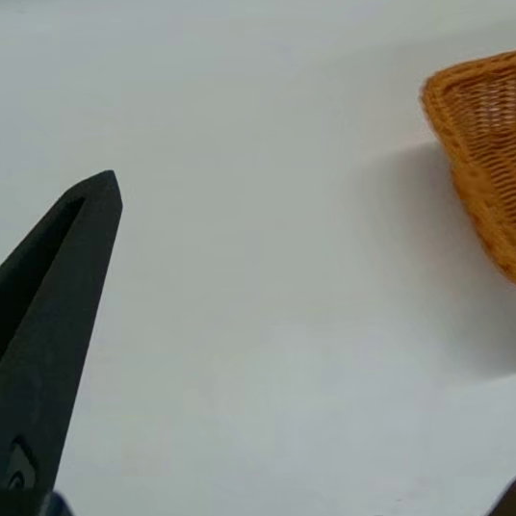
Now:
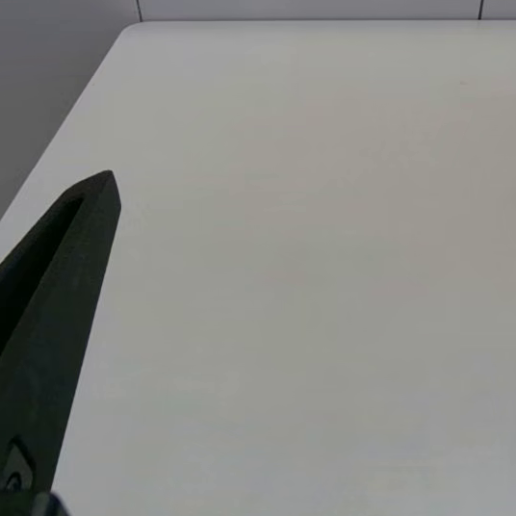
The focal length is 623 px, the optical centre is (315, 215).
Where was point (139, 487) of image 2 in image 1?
out of view
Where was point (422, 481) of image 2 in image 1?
[283, 505]
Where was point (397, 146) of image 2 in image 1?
[227, 147]
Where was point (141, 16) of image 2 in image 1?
out of view
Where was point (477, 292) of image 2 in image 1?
[313, 311]
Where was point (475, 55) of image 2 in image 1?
[293, 2]
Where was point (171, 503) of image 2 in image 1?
out of view
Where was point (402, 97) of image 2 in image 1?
[226, 77]
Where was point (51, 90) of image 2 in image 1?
out of view
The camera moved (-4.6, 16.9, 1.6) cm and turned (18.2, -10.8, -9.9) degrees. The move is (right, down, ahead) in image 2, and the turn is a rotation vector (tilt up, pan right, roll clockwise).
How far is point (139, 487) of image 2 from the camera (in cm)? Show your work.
Same point in image 1: out of view, so can't triangulate
Depth: about 29.9 cm
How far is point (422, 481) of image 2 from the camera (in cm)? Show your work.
Same point in image 1: (283, 505)
Lens distortion: small
Without the rotation = (283, 505) rotated by (-18.2, 10.8, 9.9) degrees = (326, 796)
Parallax in y = 796 - 481 = 315 px
Pixels from centre = 796 - 215 = 581 px
Depth = (focal length * move down - pixels from centre * move ahead) / parallax = (623 * 16.9 - 581 * 1.6) / 315 = (10528.7 - 929.6) / 315 = 9599.1 / 315 = 30.5 cm
